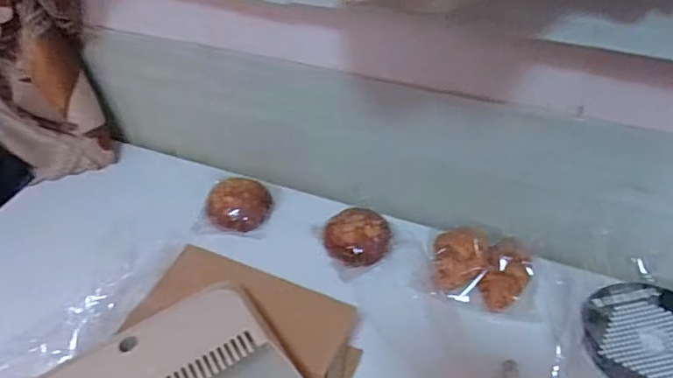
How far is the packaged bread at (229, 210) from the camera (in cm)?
88.7
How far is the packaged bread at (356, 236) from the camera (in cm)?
82.1
